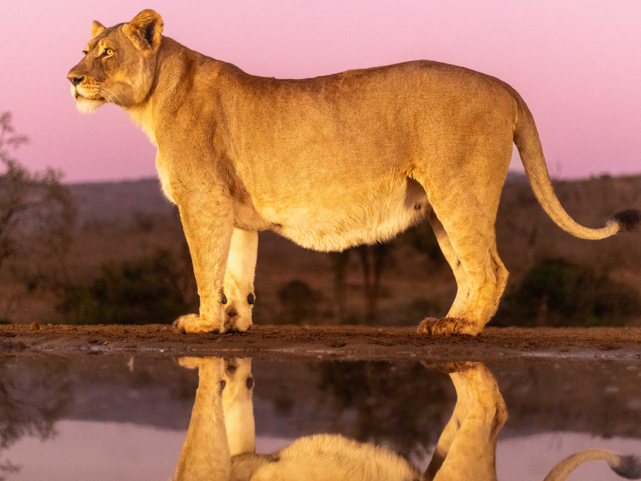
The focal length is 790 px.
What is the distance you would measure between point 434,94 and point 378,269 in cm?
1874

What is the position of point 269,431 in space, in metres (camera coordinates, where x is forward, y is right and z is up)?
(4.03, -0.26, -0.97)

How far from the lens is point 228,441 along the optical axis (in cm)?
385

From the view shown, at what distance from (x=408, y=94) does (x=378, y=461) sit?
4.88 metres

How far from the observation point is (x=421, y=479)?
3257 millimetres

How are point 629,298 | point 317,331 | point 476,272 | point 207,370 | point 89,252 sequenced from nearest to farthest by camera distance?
point 207,370 → point 476,272 → point 317,331 → point 629,298 → point 89,252

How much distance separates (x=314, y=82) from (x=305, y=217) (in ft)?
4.60

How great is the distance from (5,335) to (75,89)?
262 cm

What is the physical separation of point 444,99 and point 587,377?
3056mm

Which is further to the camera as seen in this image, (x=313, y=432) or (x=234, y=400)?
(x=234, y=400)

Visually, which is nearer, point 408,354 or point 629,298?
point 408,354

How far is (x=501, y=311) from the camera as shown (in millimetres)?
22531

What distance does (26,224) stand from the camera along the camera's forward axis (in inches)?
763

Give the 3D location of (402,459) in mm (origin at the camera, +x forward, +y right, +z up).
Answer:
(3529, 365, -970)

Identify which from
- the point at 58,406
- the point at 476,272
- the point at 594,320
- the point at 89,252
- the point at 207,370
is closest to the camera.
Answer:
the point at 58,406

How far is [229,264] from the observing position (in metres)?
8.36

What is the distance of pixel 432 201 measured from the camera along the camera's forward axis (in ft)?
25.3

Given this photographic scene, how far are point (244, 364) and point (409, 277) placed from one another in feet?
77.9

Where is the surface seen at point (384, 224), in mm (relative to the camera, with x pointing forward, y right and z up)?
(8103, 655, 164)

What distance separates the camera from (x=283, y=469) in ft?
11.1

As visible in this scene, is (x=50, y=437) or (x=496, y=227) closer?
(x=50, y=437)

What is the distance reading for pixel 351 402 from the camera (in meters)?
4.80

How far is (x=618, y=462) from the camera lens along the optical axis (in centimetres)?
361
